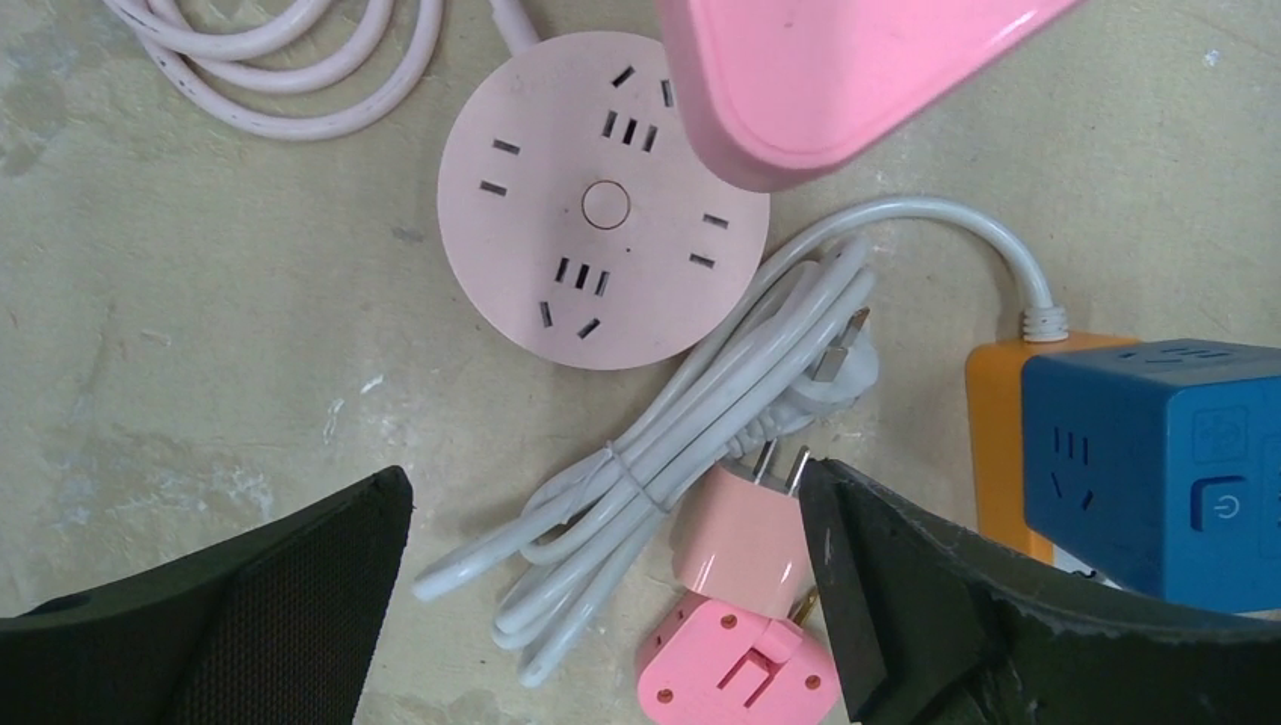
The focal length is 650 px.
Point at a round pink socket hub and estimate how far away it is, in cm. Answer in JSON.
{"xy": [589, 197], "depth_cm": 19.5}
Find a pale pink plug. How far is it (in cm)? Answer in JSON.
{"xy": [740, 552], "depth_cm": 21.4}
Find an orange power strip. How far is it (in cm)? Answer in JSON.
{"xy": [997, 438], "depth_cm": 22.6}
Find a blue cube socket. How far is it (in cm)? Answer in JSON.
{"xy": [1156, 461], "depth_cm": 15.5}
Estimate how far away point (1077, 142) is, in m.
0.232
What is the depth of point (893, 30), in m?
0.085
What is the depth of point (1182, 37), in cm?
22.9
